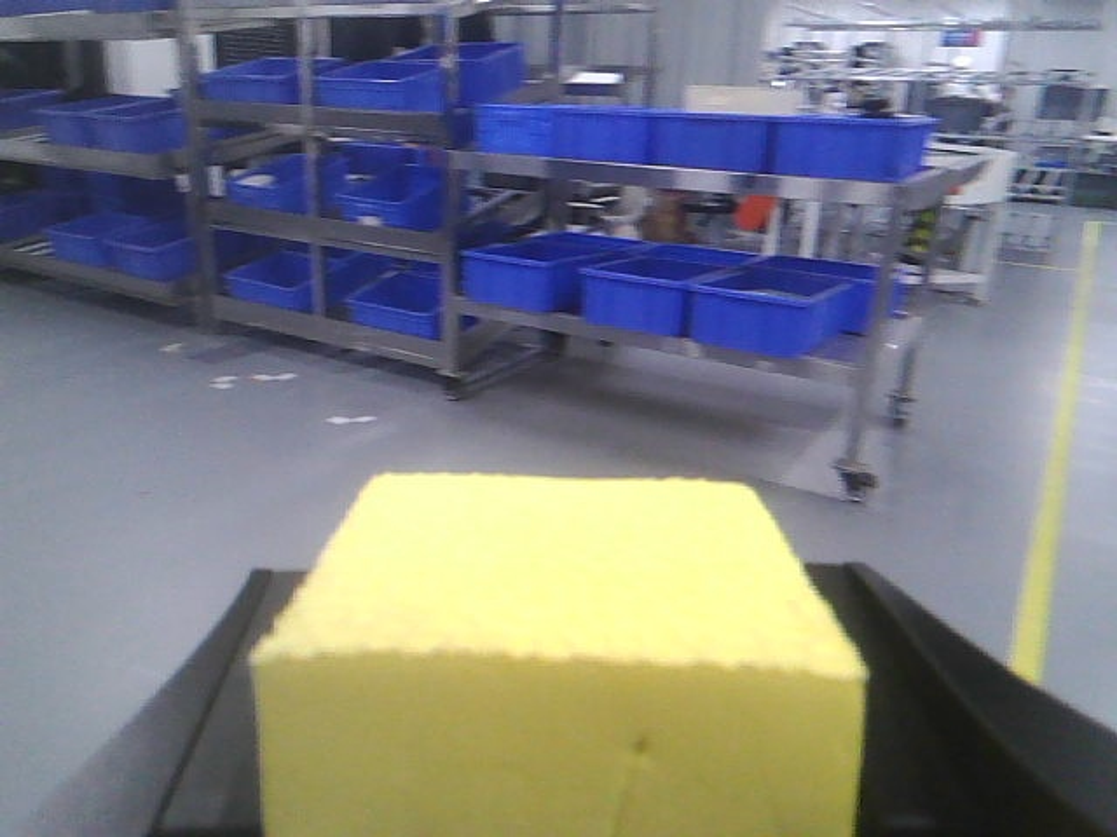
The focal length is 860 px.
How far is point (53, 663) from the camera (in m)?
1.66
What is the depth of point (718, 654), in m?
0.07
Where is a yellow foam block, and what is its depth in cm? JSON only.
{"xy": [559, 647], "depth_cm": 7.2}
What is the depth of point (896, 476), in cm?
250.6
